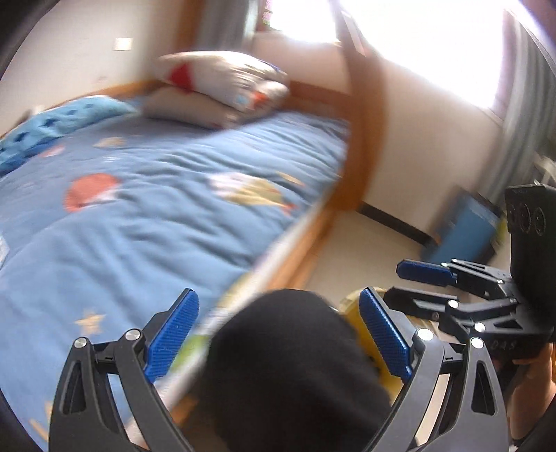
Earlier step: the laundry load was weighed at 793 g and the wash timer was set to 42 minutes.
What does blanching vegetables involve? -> Brief boiling, then cooling in ice water.
Check the photo: how much farther is the point located at [361, 114] than the spot at [393, 294]? Tell me briefly. -> It's 33cm deeper.
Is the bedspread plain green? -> No, it's blue with a pattern.
Depth estimate for the pale floor located at [375, 250], please. Tell me briefly. -> Close to 98cm.
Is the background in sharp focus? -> No, it's blurry.
What's the spatial distance between the pale floor located at [375, 250] and the spot at [347, 137]? Tell me briefly. -> It comes to 65cm.
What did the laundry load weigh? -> 793 g
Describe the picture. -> A gripper with dark jaws is near a blurry dark item beside a bed with patterned bedding, with something yellow on the floor and daylight coming in behind.
